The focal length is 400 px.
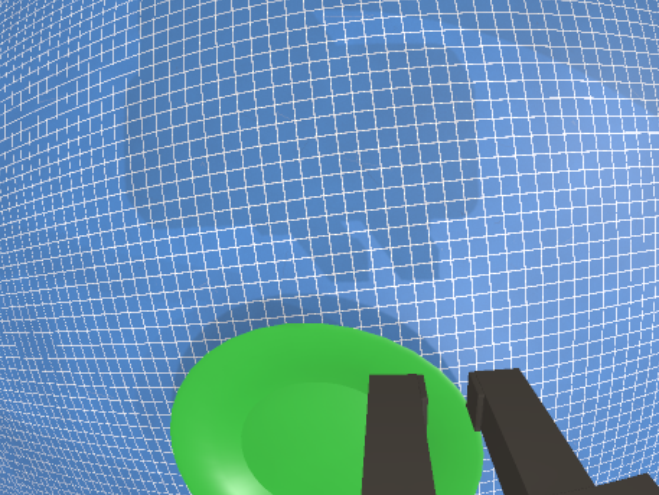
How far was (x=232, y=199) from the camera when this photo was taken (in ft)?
0.577

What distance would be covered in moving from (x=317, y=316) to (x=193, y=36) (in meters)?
0.144

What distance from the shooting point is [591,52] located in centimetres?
14.6

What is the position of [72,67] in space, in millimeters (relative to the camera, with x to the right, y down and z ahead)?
(-145, -97, 177)

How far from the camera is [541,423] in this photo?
7.9cm

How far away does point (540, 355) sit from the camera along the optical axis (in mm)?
169

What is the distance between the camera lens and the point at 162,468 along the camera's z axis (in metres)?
0.205

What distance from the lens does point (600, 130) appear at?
15.1 cm

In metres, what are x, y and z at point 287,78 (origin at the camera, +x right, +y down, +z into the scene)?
(-0.020, -0.073, 0.166)

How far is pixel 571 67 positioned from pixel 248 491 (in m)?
0.271

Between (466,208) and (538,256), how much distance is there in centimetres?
4.1

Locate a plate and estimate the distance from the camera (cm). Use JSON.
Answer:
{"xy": [304, 427], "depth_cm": 18.4}

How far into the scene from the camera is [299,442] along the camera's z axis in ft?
0.609

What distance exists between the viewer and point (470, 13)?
0.151m

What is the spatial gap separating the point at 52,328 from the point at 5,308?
4.9cm
